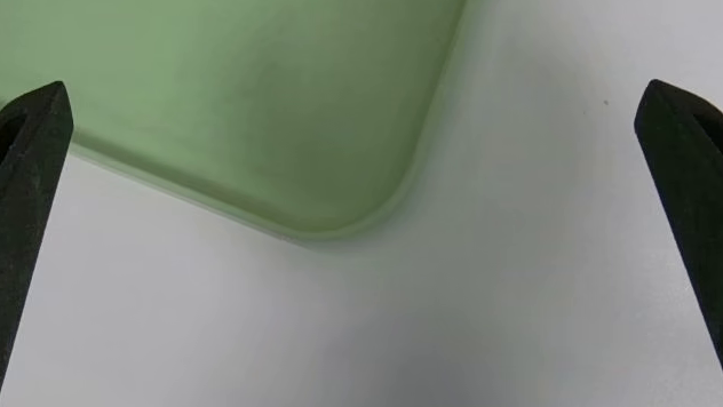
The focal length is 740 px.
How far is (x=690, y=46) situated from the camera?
236 millimetres

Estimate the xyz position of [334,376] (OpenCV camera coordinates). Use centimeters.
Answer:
(-1.0, 5.7, 25.1)

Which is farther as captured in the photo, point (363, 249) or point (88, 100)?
point (88, 100)

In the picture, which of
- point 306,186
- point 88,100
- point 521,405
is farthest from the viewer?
point 88,100

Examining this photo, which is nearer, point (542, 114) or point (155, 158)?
point (542, 114)

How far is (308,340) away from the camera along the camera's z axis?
0.254 m

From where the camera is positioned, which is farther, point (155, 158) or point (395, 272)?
point (155, 158)

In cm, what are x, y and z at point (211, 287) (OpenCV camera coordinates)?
(-5.4, 3.0, 26.4)

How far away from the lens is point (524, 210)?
0.242 meters

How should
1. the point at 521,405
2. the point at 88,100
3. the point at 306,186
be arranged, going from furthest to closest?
the point at 88,100 > the point at 306,186 > the point at 521,405

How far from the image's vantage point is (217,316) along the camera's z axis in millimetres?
262

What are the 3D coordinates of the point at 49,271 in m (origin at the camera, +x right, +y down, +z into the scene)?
(-0.121, 0.026, 0.279)

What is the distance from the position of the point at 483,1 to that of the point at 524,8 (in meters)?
0.014

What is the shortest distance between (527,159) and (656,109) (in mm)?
131

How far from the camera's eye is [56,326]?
27.6 cm

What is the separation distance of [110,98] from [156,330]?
0.297ft

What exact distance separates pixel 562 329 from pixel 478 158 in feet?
0.192

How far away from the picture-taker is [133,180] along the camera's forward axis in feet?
0.901

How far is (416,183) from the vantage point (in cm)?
25.0

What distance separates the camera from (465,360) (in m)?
0.242

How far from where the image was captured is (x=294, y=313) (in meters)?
0.256

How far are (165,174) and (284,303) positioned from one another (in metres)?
0.066
